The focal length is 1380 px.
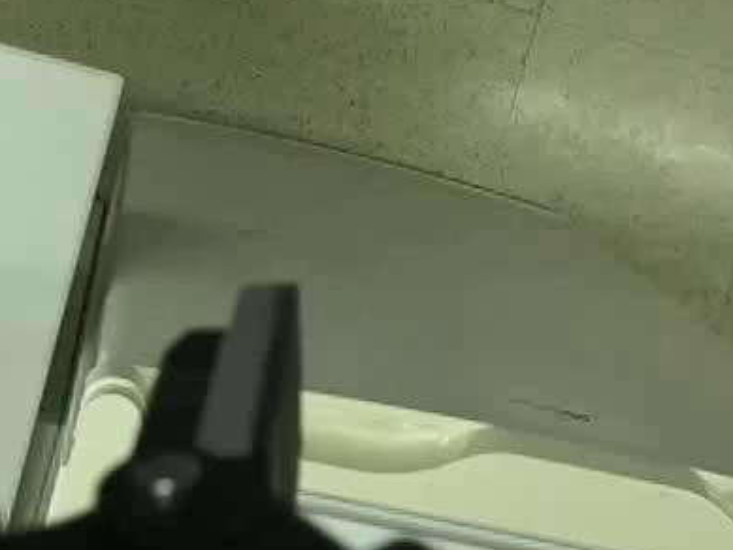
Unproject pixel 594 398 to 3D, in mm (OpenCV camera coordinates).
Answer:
(130, 70, 788)

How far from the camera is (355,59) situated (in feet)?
5.055

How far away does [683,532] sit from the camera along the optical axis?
681 millimetres

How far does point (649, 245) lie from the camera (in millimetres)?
1633

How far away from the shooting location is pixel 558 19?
1.557m

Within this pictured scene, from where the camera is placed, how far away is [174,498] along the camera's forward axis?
113 mm

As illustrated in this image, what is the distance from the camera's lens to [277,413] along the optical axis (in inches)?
5.13

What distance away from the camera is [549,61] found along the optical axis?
5.143 feet

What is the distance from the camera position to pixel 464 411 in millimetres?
696

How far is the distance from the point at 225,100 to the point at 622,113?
1.506 feet

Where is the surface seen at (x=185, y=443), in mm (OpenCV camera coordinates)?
(-16, 15, 125)

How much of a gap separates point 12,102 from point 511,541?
1.194 ft

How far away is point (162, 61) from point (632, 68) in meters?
0.535

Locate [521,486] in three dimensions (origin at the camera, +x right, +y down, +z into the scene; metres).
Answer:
(0.074, 0.101, 0.667)

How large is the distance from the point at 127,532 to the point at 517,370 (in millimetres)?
708

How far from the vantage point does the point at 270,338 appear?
14.1 centimetres

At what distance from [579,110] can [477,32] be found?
0.151m
